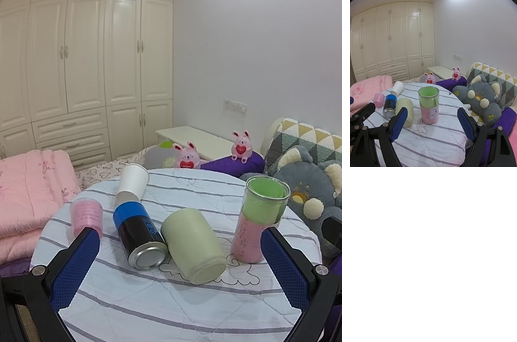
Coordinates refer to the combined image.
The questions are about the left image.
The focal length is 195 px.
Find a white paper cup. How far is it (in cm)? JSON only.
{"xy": [133, 186], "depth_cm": 41.0}
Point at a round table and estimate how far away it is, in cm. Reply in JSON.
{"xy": [183, 327], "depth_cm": 19.0}
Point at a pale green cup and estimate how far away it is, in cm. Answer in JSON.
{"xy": [193, 245], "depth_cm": 25.3}
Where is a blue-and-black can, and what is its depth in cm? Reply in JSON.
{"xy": [139, 236], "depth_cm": 27.1}
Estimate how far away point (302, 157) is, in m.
0.795
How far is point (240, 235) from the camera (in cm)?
28.1
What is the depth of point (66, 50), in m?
1.342
